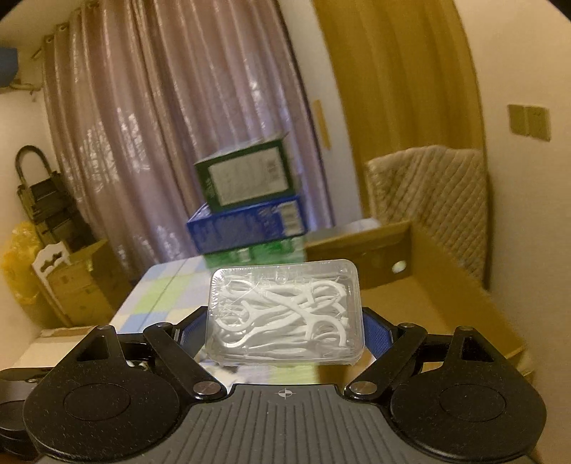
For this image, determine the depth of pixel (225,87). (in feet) About 4.4 ft.
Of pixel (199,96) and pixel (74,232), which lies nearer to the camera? Pixel (199,96) is nearer the lens.
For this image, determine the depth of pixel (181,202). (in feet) Somewhere near 5.3 ft.
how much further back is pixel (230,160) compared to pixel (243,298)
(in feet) It's 1.3 ft farther away.
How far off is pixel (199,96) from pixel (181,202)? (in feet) Around 2.3 ft, point to point.
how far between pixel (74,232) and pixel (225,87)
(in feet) Looks like 5.0 ft.
